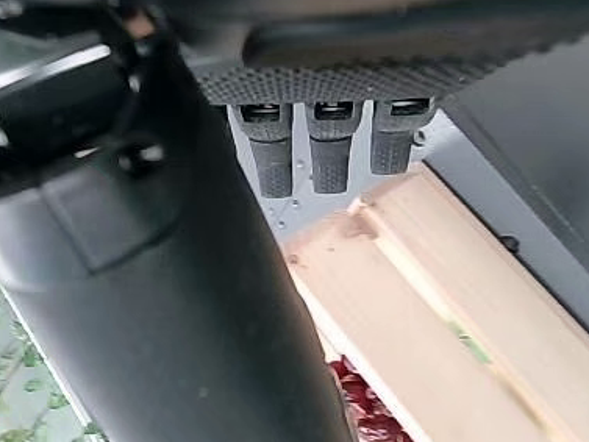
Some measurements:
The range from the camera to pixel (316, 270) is 27.7cm.
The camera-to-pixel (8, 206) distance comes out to 4.8cm.
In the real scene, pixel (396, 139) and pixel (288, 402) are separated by 10.3cm, point to point.
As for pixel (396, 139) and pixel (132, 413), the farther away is pixel (396, 139).
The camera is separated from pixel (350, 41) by 5.5cm.
